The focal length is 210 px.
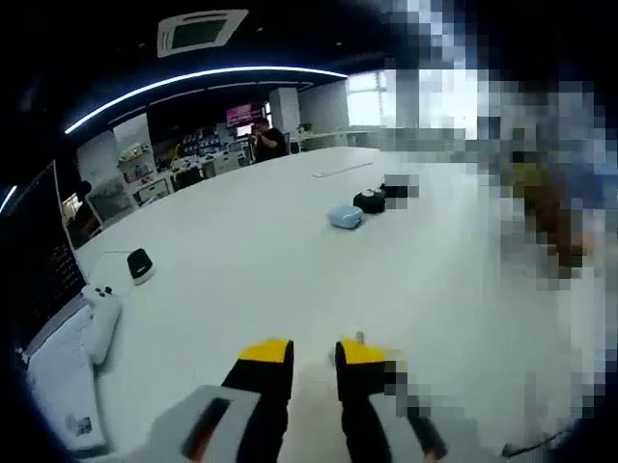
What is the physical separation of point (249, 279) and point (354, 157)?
0.803m

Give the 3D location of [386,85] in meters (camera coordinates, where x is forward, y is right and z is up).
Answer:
(3.491, 1.738, 3.784)

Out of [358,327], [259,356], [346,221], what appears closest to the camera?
[259,356]

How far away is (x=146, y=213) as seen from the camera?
594 mm

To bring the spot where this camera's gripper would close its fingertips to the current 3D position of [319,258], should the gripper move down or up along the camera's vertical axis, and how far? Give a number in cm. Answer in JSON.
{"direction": "up", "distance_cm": 3.3}

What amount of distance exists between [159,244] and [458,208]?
2.038 ft

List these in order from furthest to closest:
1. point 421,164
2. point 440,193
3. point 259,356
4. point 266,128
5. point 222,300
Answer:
1. point 266,128
2. point 421,164
3. point 440,193
4. point 222,300
5. point 259,356

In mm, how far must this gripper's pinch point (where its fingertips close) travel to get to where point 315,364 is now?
42

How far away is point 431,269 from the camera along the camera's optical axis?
0.206 meters

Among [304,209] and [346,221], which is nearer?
[346,221]

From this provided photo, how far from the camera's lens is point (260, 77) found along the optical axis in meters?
3.643

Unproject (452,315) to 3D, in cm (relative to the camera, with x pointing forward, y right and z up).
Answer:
(14.9, 12.9, -6.6)

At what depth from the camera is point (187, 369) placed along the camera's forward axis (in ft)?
0.416

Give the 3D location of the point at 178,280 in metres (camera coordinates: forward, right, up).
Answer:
(0.234, -0.188, -0.050)

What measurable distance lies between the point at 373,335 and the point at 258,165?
101.7cm

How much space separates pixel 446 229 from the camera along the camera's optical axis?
0.903 feet

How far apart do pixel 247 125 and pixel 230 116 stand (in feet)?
1.162

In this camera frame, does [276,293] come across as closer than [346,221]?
Yes

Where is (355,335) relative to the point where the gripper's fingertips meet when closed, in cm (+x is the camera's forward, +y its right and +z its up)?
(2.9, 3.7, -2.4)

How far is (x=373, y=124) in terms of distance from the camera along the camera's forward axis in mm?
4270

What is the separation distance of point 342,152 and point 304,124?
11.722 feet

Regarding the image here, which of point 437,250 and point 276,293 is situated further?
point 437,250

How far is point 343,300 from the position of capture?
18.8cm

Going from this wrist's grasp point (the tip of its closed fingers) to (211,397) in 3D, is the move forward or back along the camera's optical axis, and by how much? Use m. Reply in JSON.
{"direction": "back", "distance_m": 0.075}

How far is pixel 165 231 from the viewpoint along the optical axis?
39.1 cm

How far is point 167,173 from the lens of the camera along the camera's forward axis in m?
2.381

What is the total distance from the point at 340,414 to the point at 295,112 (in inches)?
265.30
